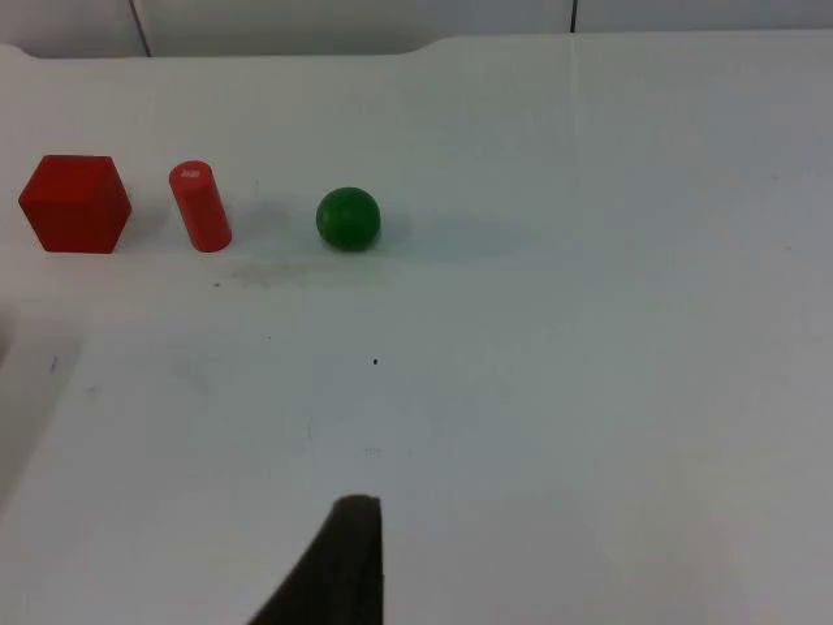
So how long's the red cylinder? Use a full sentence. The longest visible dimension of the red cylinder is 6.6 cm.
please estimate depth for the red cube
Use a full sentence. The image puts the red cube at a depth of 53.0 cm.
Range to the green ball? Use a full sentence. Seen from the camera, the green ball lies at a depth of 53.3 cm.
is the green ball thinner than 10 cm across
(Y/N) Y.
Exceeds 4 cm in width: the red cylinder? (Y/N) N.
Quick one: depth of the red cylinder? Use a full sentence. The camera's distance to the red cylinder comes out to 53.3 cm.
